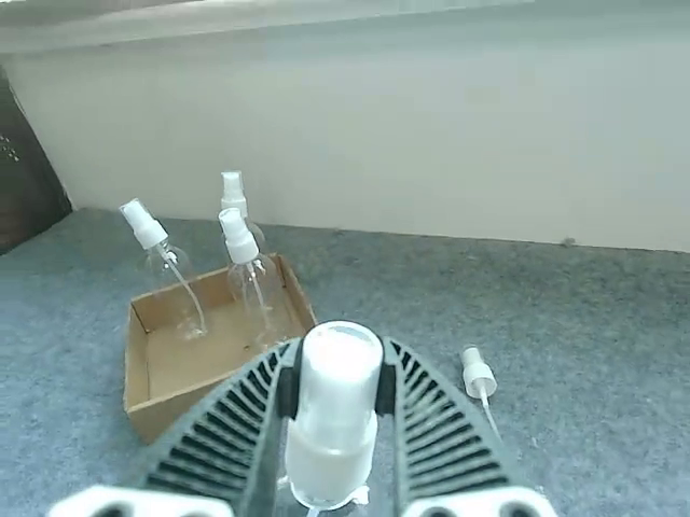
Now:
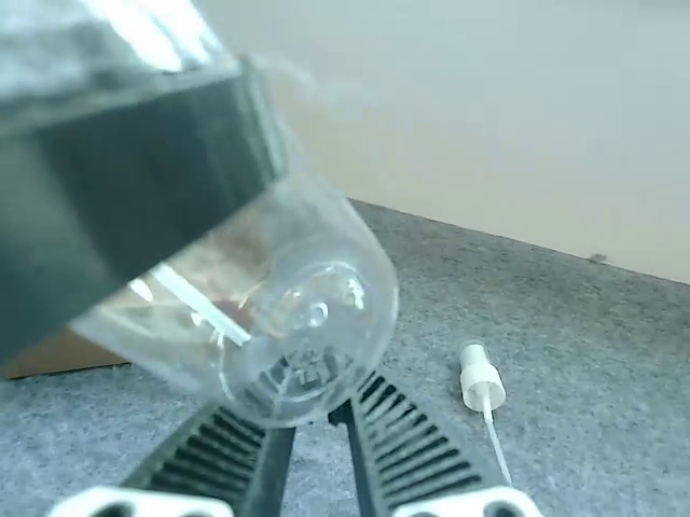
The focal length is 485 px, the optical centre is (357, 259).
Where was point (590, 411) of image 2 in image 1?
[563, 381]
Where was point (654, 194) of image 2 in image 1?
[598, 186]
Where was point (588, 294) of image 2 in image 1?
[560, 279]
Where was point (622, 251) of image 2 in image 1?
[585, 234]
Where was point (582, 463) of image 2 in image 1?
[558, 422]
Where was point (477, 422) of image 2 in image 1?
[478, 407]
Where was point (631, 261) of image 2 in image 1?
[593, 240]
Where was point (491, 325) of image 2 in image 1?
[484, 325]
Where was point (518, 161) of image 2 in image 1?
[483, 180]
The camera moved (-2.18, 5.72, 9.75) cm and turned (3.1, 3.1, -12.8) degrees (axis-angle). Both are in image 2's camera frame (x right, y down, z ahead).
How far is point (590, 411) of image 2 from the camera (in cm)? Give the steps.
Same point in image 1: (563, 381)
Lens distortion: small
With the camera's turn undone = (563, 381) rotated by (-3.1, -3.1, 12.8) degrees = (502, 446)
Disparity in x = 502 − 590 = -88 px
Pixels from centre = 502 − 357 = 145 px
Depth = (focal length × move right − pixels from centre × move ahead) / disparity = (485 × (-2.18) − 145 × 9.75) / (-88) = (-1057.3 − 1413.75) / (-88) = -2471.05 / (-88) = 28.1 cm
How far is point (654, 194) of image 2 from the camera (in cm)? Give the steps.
Same point in image 1: (598, 186)
Lens distortion: small
With the camera's turn undone = (598, 186) rotated by (-3.1, -3.1, 12.8) degrees = (572, 265)
Disparity in x = 572 − 654 = -82 px
Pixels from centre = 572 − 357 = 215 px
Depth = (focal length × move right − pixels from centre × move ahead) / disparity = (485 × (-2.18) − 215 × 9.75) / (-82) = (-1057.3 − 2096.25) / (-82) = -3153.55 / (-82) = 38.5 cm
